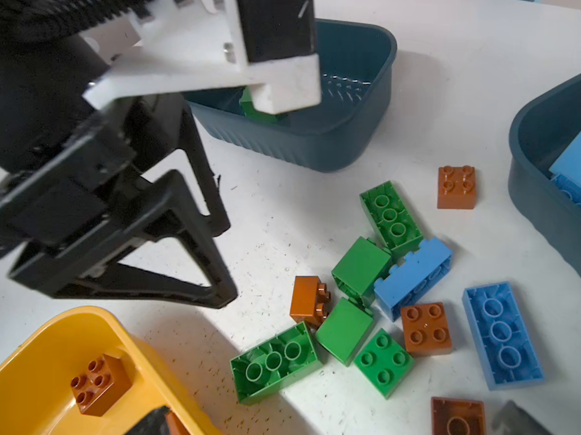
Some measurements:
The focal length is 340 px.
The translation of the green brick at (383, 359) that puts it where the brown lego at (459, 423) is, in camera coordinates, is 4.4 centimeters right, 2.9 centimeters down and 2.6 centimeters back.
To place the brown lego at (459, 423) at the green studded square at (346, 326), the robot would have to move it horizontally to the left in the image.
Toward the green studded square, the brown lego at (459, 423) must move in the image in this vertical direction: up.
